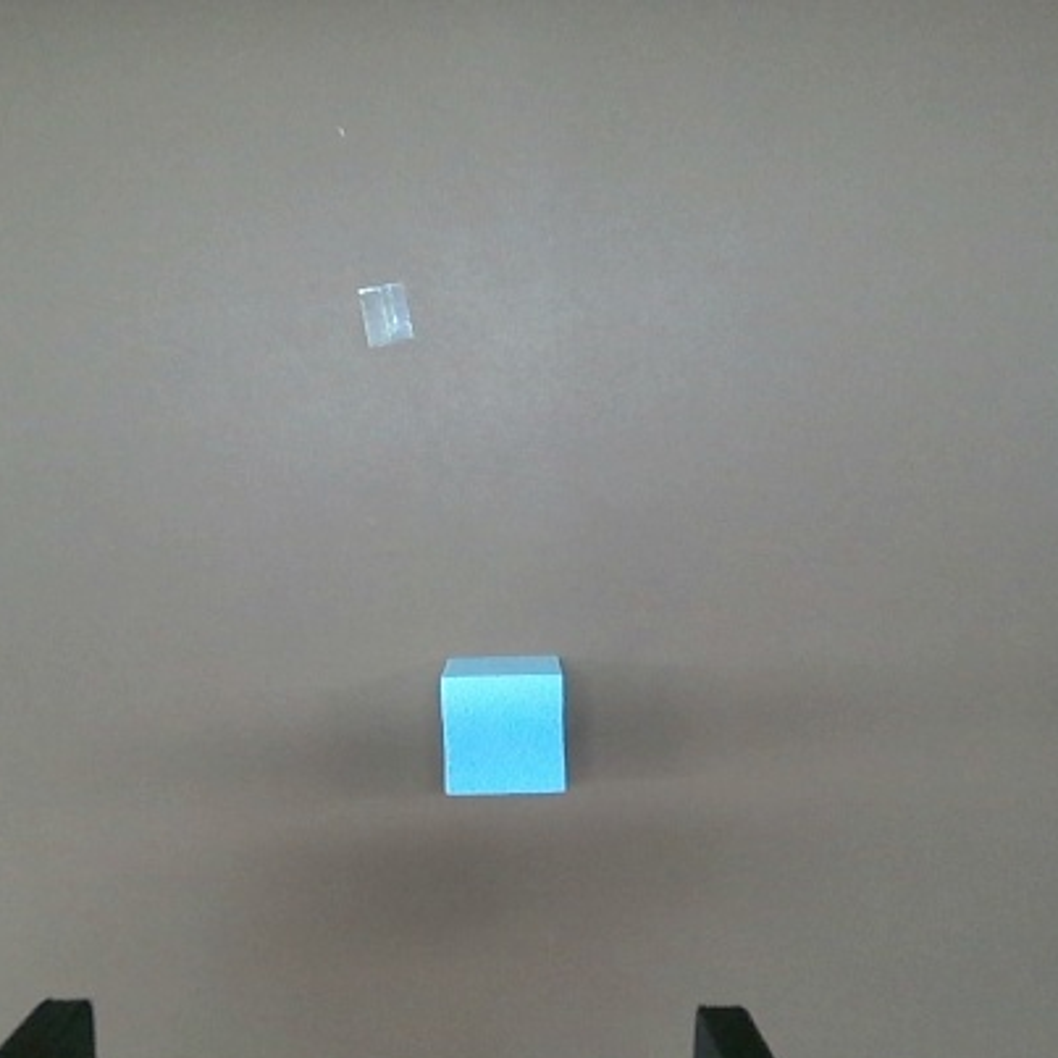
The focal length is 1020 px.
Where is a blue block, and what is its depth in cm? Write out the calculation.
Pixel: (502, 702)
Edge pixels: (444, 725), (563, 725)
Apparent size = 563 - 444 = 119 px
True size: about 5.8 cm
Distance = focal length * true size / apparent size = 1020 * 5.8 / 119 = 49.7 cm
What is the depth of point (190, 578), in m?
0.56
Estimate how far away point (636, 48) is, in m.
0.51
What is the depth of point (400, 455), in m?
0.54
